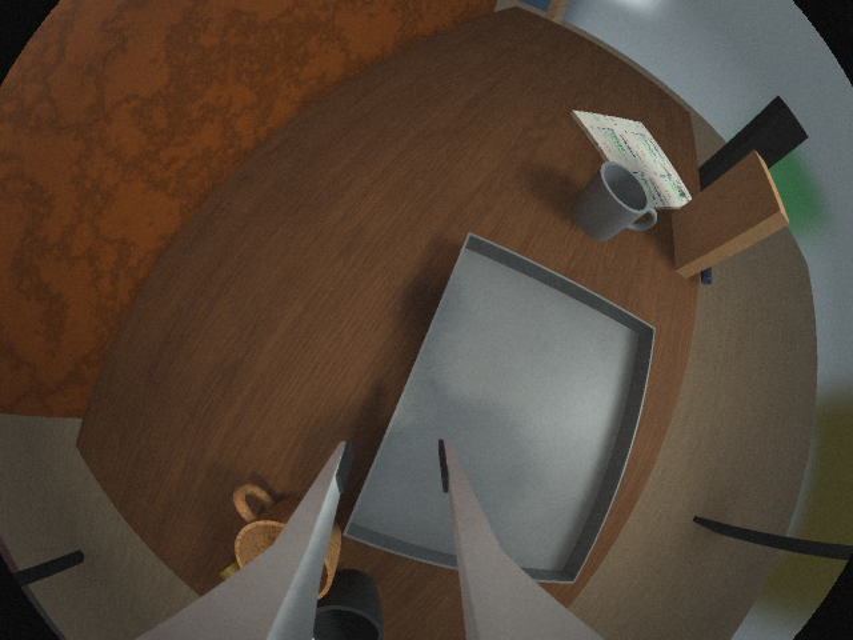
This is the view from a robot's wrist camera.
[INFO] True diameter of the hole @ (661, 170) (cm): 4.8
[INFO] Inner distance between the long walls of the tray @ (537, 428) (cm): 23.0
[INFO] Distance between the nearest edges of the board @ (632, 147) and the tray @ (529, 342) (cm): 18.3
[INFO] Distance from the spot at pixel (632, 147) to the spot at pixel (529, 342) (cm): 42.0
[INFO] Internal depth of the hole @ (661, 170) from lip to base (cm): 0.4
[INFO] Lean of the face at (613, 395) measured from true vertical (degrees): 90
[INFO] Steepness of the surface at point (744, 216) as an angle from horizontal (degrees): 90
